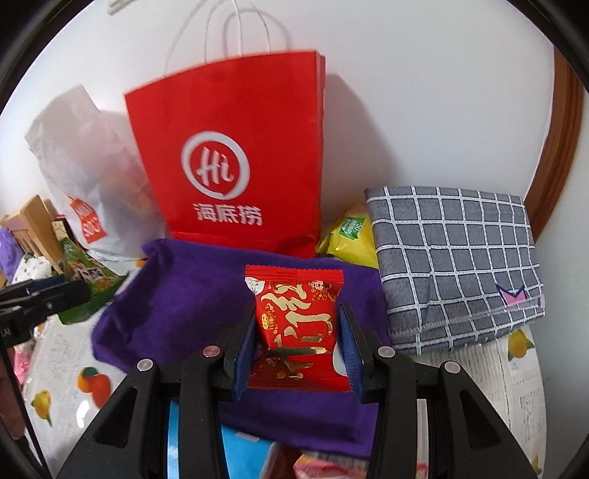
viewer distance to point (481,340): 8 inches
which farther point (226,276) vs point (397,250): point (226,276)
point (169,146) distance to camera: 8 inches
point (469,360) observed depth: 8 inches
